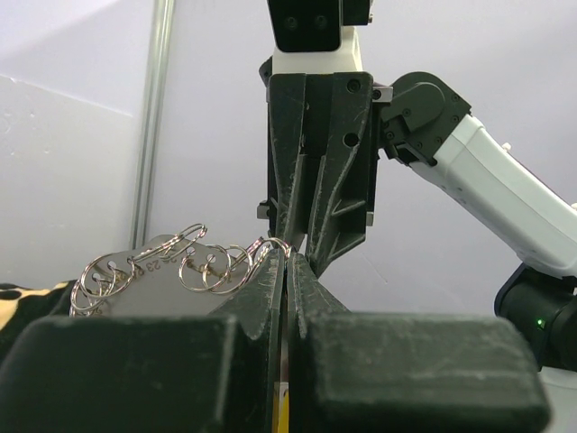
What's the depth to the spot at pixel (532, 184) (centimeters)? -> 30.6 centimeters.
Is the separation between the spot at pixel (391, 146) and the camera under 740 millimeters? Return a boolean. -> True
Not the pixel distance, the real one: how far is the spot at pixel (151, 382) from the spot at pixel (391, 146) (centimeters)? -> 29.6 centimeters.
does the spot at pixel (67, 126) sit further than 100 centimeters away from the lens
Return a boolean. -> False
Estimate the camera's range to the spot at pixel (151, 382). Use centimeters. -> 3.0 centimeters.
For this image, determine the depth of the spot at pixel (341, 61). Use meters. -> 0.219 meters.
